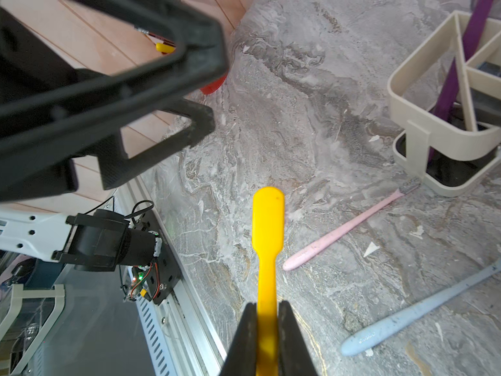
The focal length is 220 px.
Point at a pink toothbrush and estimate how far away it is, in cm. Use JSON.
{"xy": [310, 251], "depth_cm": 27.7}
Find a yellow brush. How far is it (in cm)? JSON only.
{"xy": [267, 220], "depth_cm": 9.3}
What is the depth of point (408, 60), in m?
0.17
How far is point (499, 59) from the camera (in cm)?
15.0
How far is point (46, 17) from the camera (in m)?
0.42
